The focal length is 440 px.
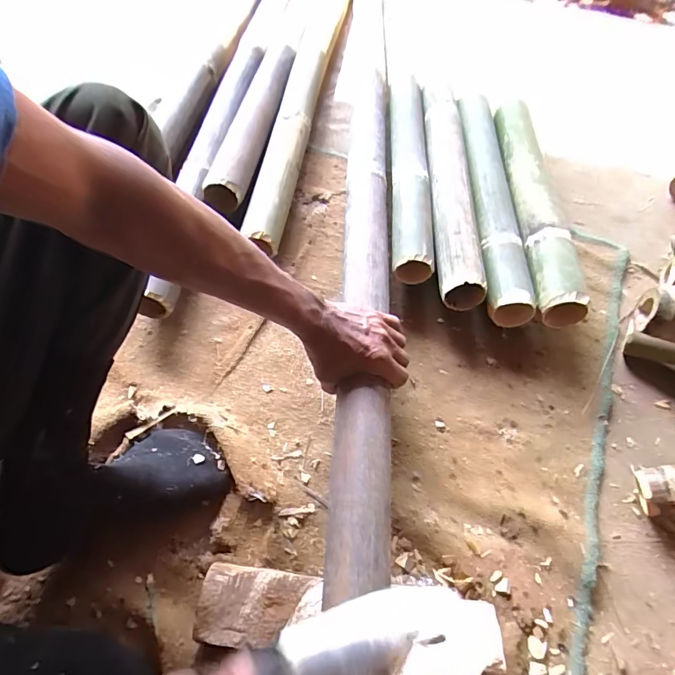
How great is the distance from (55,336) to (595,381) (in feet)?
2.192

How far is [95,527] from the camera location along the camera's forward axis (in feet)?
1.606

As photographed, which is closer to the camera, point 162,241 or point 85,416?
point 162,241

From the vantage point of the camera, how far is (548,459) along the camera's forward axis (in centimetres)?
57.2

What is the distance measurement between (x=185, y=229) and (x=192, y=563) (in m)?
0.376

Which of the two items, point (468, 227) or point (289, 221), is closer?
point (468, 227)

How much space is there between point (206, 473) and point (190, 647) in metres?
0.171

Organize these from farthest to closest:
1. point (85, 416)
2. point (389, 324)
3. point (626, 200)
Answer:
point (626, 200) → point (389, 324) → point (85, 416)

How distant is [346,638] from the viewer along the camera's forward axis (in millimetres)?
398

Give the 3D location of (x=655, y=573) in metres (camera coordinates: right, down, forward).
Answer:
(0.370, 0.276, 0.510)

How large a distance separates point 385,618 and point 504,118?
0.835 meters

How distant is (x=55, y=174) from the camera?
26.6cm

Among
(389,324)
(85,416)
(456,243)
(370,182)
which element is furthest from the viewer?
(370,182)

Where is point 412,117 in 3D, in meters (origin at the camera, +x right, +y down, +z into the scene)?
(0.148, -0.435, 0.865)

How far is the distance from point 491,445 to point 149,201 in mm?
491

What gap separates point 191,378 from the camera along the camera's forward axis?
2.009 ft

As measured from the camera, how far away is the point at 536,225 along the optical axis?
672mm

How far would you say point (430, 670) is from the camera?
0.426 meters

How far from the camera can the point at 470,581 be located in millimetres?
487

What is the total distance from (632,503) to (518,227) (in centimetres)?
41.9

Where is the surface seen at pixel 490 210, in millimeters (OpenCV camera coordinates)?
(246, -205, 705)

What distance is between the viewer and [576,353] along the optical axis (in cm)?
64.9

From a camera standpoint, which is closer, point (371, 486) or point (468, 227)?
point (371, 486)
